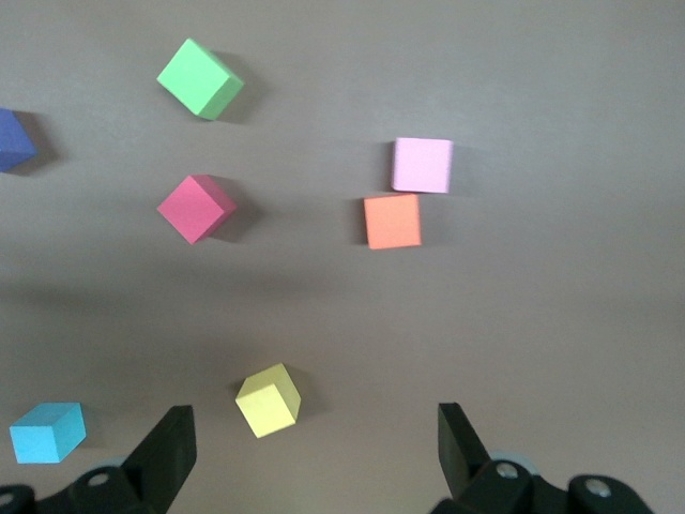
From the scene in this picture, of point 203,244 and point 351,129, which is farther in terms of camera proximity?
point 203,244

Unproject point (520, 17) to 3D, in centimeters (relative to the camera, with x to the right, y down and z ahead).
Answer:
(20.9, -28.7, 48.8)

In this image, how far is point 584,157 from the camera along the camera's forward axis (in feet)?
1.703

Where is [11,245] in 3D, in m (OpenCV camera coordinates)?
(-0.467, -0.018, 0.574)

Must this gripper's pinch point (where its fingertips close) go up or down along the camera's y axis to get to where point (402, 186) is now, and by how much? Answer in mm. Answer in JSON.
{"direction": "up", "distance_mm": 143}

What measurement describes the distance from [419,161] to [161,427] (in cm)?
40.5

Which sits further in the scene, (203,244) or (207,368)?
(207,368)

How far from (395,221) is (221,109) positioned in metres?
0.259

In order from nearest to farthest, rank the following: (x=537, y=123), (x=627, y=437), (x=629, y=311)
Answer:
(x=537, y=123)
(x=629, y=311)
(x=627, y=437)

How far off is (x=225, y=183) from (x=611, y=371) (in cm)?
59.4

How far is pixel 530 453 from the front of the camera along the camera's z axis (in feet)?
2.011

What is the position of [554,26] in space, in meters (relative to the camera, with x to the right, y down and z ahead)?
(0.250, -0.277, 0.488)

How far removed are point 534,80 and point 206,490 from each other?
0.757 meters

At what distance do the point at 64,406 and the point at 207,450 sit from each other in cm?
22.2

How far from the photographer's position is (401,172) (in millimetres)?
476

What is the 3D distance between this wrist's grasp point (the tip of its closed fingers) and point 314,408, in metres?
0.478

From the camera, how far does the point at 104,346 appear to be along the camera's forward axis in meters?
0.602

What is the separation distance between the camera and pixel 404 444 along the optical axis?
24.37 inches

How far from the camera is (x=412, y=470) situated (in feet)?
2.061

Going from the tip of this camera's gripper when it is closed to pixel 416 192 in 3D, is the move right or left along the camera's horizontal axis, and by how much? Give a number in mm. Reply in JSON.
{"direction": "right", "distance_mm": 103}

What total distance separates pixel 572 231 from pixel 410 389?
30.8 centimetres

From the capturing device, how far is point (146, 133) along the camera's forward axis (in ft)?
1.762

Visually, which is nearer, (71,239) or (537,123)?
(537,123)

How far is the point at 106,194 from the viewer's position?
556 mm

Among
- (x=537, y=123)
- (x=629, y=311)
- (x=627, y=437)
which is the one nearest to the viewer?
(x=537, y=123)

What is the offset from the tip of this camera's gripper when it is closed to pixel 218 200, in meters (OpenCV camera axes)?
(-0.143, -0.131, 0.342)

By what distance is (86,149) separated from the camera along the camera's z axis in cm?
54.4
